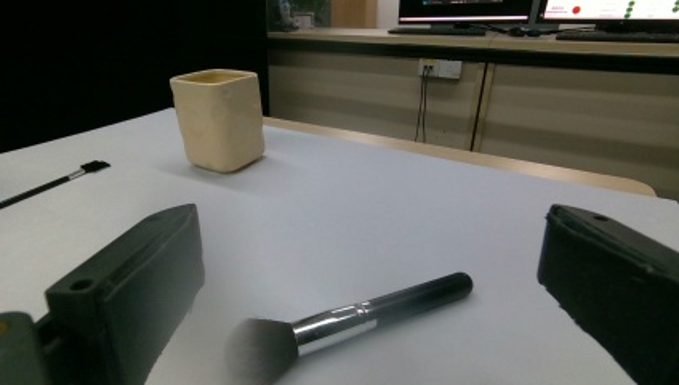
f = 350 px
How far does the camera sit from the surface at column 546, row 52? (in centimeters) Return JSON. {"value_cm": 96.1}
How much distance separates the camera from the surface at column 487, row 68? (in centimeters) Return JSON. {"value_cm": 137.9}
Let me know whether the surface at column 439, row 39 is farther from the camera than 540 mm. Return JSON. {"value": true}
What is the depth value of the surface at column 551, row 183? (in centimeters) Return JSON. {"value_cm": 39.6}
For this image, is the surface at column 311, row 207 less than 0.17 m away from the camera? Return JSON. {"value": false}
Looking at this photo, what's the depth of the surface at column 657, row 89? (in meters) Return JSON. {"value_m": 1.178}
